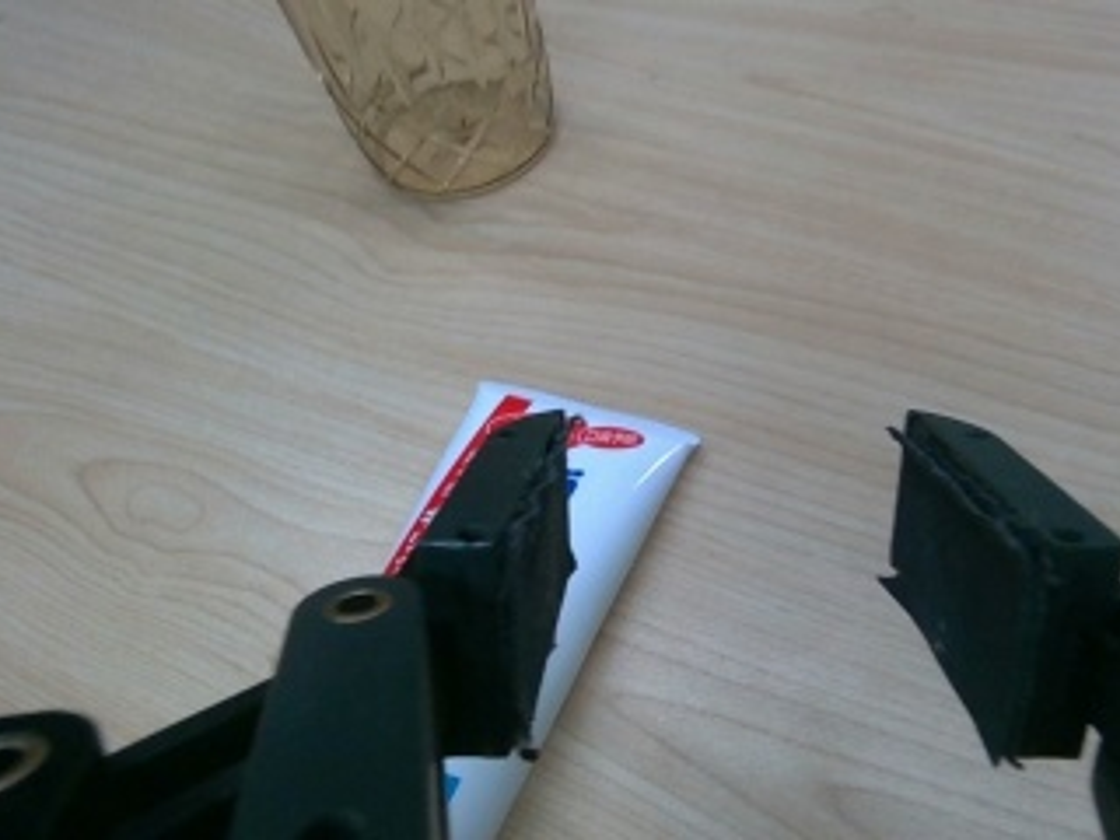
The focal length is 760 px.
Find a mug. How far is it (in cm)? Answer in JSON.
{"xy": [428, 85], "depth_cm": 23.5}
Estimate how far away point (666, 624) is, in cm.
17.7
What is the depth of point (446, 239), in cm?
25.3
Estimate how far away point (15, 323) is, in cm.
24.9
